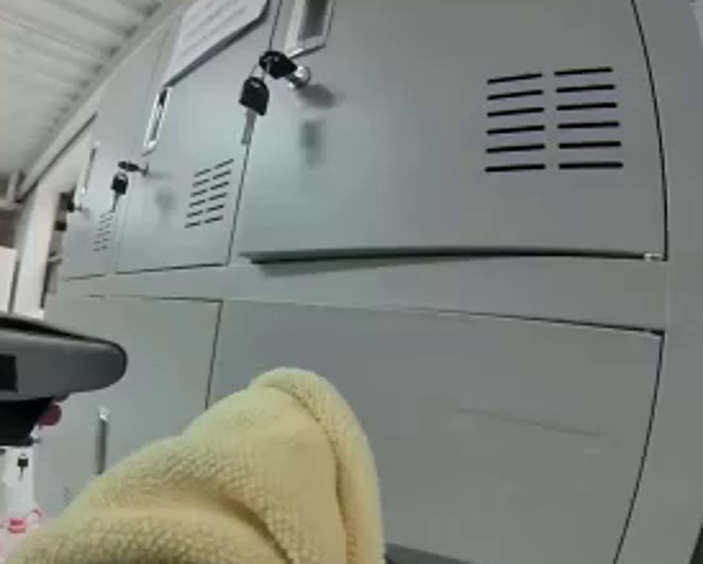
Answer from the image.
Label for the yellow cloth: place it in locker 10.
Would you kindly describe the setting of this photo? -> It looks like an indoor area beside a row of grey lockers or cabinets.
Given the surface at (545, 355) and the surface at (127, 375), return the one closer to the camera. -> The closer one is the surface at (545, 355).
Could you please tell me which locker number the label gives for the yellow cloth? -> Locker 10
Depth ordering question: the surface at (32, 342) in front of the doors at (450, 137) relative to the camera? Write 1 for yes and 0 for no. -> 1
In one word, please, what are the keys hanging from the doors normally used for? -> Locking
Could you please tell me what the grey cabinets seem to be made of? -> They seem to be made of painted metal.
